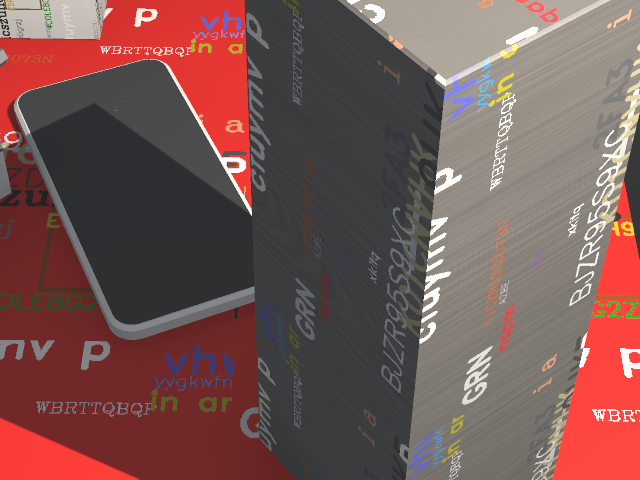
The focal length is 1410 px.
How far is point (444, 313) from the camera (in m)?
0.362
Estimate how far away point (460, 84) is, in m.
0.302
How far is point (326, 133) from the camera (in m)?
0.352
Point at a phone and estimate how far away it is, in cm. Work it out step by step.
Pixel: (142, 196)
Edge pixels: (66, 229), (222, 159)
Span in the image = √((222 − 66)² + (229 − 159)²) = 171 px
Physical span ≈ 7.1 cm
Depth = focal length × physical span ÷ span in the image = 1410 × 7.1 ÷ 171 = 58.5 cm
